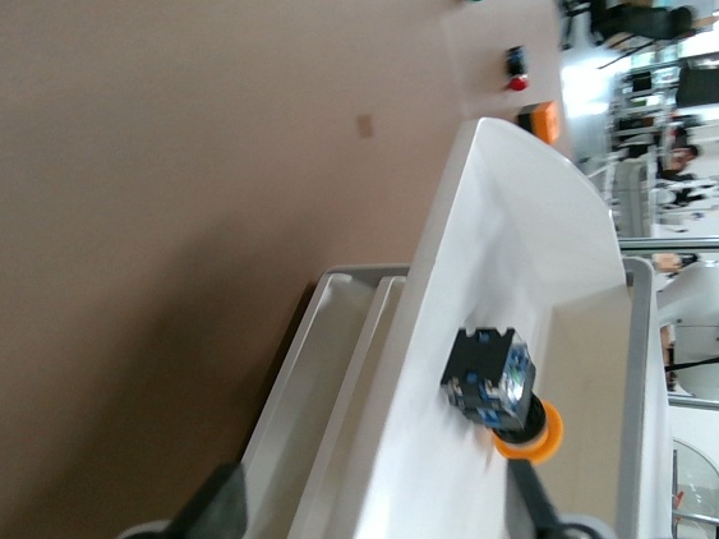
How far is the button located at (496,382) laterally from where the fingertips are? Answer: Right by 4.8 cm.
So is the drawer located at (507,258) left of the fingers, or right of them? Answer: Right.
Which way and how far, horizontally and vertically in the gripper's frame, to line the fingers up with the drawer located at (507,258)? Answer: Right by 6.8 cm and up by 6.8 cm.
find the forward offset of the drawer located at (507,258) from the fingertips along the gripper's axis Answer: Approx. 13.4 cm.
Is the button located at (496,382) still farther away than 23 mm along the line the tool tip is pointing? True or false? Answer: True.
